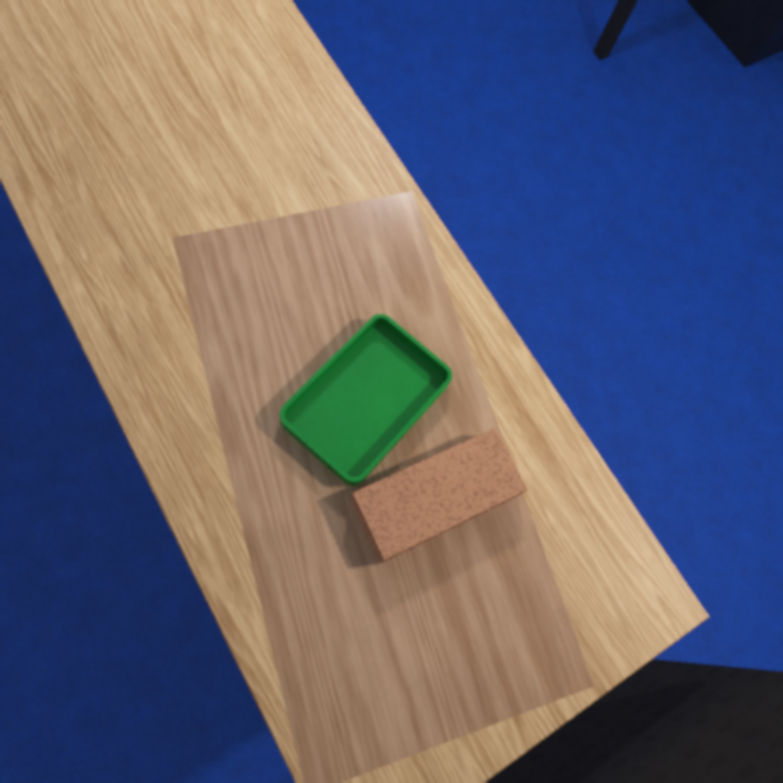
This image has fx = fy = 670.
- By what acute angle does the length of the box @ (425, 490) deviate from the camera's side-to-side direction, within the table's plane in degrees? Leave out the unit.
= 26
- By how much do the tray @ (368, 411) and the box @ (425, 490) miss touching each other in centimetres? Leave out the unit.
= 1.1
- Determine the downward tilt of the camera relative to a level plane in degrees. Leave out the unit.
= 69
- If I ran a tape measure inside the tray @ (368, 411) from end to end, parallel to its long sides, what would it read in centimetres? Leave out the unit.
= 18.4
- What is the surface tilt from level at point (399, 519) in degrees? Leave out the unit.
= 0
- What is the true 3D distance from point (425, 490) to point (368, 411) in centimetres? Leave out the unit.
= 12.7
